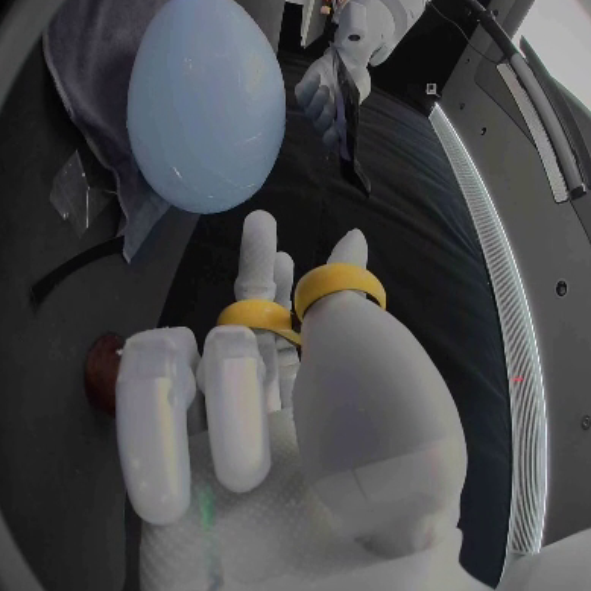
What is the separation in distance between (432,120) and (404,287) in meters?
2.37

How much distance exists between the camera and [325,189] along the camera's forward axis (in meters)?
1.00

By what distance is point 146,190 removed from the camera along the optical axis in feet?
0.78

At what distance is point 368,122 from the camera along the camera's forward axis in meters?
1.44

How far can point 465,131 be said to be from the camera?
4.465ft

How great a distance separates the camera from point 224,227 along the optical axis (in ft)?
2.65

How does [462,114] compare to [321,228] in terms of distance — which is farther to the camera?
[462,114]

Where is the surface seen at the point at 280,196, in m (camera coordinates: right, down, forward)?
(-0.075, -0.369, 0.917)

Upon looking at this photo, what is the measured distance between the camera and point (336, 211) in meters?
0.97

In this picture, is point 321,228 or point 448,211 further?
point 448,211

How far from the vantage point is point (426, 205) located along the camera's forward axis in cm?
123.4

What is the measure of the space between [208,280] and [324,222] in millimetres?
545

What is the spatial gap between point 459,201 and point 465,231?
0.33 meters

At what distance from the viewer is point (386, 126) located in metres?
1.51

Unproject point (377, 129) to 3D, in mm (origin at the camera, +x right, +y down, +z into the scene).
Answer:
(660, -1133, 1428)

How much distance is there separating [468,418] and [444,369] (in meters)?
0.29

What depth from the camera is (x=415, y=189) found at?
4.157 ft

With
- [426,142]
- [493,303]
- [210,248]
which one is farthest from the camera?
[426,142]

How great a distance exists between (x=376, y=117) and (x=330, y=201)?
120.1 centimetres

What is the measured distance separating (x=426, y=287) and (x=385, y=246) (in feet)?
0.97

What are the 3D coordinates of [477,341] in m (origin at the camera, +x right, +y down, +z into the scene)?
(1.123, 0.213, 0.930)

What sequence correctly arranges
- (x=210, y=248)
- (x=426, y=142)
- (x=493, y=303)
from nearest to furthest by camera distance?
1. (x=210, y=248)
2. (x=493, y=303)
3. (x=426, y=142)

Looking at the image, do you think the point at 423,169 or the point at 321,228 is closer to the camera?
the point at 321,228
